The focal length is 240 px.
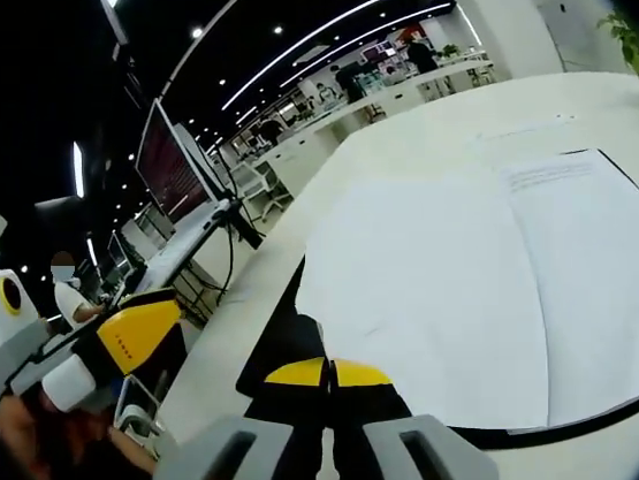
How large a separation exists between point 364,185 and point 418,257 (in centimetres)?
26.3

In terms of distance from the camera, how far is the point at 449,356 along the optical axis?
13.4cm

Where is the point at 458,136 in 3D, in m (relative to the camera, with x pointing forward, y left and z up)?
(0.407, -0.282, 0.217)

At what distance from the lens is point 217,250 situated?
1918 millimetres

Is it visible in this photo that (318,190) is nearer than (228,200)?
No

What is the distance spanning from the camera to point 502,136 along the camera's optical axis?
0.313 meters

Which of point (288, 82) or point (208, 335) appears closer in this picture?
point (208, 335)

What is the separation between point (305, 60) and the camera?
196.93 inches

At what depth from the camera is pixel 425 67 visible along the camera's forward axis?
3.107 meters

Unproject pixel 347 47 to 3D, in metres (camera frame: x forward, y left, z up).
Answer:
(4.886, -0.687, 5.078)

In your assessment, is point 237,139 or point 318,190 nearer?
point 318,190

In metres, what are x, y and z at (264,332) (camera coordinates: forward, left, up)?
(0.283, 0.070, -0.114)

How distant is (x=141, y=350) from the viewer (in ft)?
0.292

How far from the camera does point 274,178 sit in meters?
3.166

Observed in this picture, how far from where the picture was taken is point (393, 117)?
856mm

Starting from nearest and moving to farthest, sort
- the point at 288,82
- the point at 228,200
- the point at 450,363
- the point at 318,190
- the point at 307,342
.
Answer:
1. the point at 450,363
2. the point at 307,342
3. the point at 228,200
4. the point at 318,190
5. the point at 288,82

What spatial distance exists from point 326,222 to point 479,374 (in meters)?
0.349

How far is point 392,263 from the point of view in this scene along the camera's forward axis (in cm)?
24.7

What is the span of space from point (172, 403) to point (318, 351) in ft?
0.913

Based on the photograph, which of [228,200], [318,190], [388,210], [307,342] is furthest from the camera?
[318,190]

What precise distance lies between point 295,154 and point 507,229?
2628 mm

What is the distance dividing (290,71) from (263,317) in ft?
21.374

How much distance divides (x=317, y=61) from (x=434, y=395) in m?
6.907
